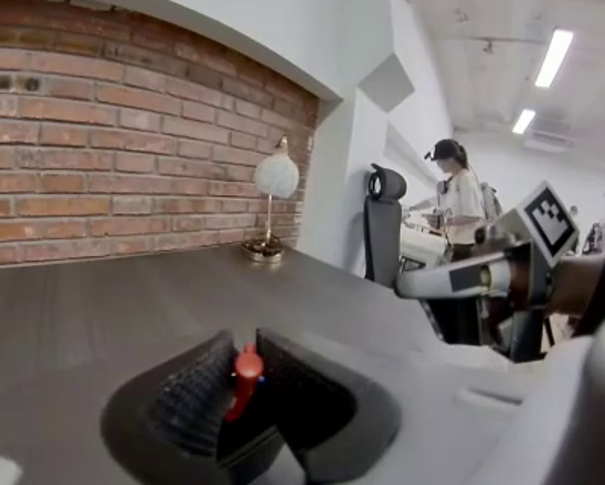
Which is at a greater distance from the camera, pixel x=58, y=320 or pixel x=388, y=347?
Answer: pixel x=388, y=347
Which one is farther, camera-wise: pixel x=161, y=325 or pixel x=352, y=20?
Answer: pixel x=352, y=20
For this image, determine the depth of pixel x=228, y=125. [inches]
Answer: 26.0
